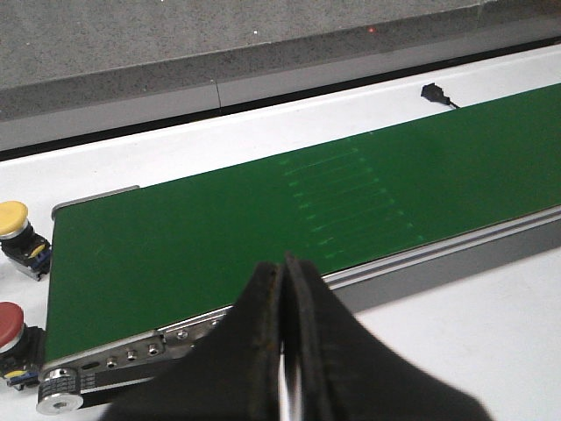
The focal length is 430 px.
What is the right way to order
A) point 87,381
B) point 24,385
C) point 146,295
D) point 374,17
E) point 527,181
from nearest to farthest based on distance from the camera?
point 87,381 < point 146,295 < point 24,385 < point 527,181 < point 374,17

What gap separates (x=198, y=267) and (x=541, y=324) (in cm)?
28.8

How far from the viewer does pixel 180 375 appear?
66mm

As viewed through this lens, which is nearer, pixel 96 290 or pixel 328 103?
pixel 96 290

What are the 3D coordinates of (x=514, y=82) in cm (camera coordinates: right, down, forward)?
(32.8, -15.3, 61.0)

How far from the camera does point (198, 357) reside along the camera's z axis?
71mm

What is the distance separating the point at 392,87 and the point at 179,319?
453 mm

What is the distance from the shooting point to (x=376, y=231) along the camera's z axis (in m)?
0.353

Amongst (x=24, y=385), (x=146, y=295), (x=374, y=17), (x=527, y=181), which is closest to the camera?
(x=146, y=295)

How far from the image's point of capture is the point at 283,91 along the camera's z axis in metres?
0.604

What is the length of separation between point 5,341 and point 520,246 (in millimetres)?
419

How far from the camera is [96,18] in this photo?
1.701 feet

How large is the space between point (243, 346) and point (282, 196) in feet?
1.027

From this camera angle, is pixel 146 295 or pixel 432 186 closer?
pixel 146 295

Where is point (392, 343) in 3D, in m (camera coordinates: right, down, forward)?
(0.092, 0.126, 0.358)

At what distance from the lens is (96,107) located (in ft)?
1.768

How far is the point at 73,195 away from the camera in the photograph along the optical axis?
0.496 m

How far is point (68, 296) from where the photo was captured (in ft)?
1.069

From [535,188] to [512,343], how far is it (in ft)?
0.433

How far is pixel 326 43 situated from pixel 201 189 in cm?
28.1

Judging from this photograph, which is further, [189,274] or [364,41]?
[364,41]

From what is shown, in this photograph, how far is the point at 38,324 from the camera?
38.7cm

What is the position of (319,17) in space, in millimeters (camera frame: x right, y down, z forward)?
(51, -230, 571)
